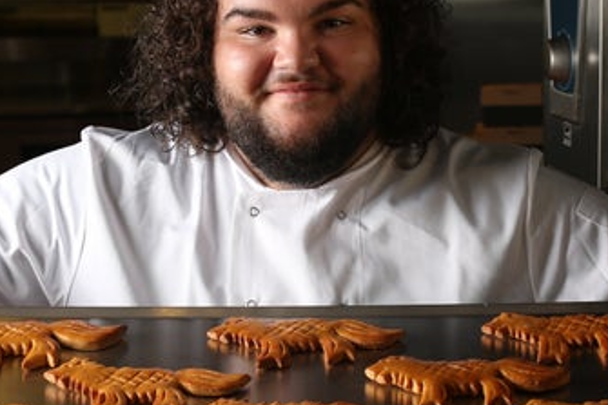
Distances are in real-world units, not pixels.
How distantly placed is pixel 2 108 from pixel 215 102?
3.76 meters

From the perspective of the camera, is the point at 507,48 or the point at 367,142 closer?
the point at 367,142

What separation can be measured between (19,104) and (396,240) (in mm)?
3912

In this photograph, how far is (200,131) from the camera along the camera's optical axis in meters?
2.27

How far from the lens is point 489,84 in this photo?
569cm

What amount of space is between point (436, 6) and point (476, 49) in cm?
333

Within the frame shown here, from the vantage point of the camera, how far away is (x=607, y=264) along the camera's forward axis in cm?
217

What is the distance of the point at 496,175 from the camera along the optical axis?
224cm

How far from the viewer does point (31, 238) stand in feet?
7.26

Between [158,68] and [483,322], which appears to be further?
[158,68]

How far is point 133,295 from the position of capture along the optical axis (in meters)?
2.17

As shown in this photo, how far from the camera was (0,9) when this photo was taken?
6061 millimetres

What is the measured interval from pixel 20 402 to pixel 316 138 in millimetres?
628

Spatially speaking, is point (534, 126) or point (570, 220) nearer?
point (570, 220)

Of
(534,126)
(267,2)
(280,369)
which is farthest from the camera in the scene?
(534,126)

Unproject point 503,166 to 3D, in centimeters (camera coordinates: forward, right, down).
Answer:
(224, 27, -5)

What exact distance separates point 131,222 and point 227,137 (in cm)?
18

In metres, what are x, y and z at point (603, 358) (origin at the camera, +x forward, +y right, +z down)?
(1.76, 0.32, 0.17)

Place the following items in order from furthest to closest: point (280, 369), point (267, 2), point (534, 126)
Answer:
point (534, 126)
point (267, 2)
point (280, 369)

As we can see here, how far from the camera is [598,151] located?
2.81 meters

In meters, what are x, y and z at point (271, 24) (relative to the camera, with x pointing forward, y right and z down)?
(2.11, -0.04, -0.23)

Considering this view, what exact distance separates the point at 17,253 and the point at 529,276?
684 mm

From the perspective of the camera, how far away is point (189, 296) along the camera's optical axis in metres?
2.17
